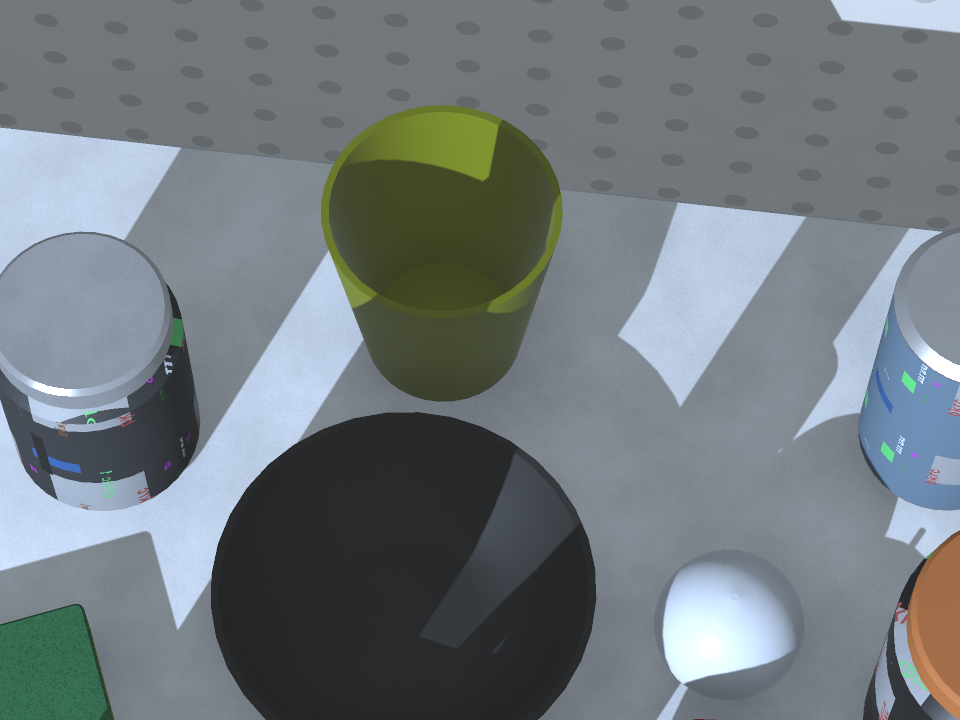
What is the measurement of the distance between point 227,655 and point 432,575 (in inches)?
3.78

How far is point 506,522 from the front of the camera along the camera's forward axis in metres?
1.184

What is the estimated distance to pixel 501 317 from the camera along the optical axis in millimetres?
1145

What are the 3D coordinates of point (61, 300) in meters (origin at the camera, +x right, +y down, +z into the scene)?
(-0.154, -0.022, 1.123)

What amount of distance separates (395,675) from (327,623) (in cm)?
3.4

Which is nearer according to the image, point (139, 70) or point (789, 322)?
point (789, 322)

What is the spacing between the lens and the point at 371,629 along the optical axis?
1.178m

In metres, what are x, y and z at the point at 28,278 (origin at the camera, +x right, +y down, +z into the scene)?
(-0.167, -0.030, 1.127)

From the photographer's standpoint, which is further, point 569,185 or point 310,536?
point 569,185

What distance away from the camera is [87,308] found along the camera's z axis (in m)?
1.121

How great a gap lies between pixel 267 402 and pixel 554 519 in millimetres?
134

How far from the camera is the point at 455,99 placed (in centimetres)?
150.6

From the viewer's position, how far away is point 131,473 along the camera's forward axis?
46.09 inches

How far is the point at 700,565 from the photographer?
1.142 meters

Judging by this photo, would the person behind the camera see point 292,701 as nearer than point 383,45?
Yes

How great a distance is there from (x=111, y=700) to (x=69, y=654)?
31mm

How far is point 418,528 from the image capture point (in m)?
1.196
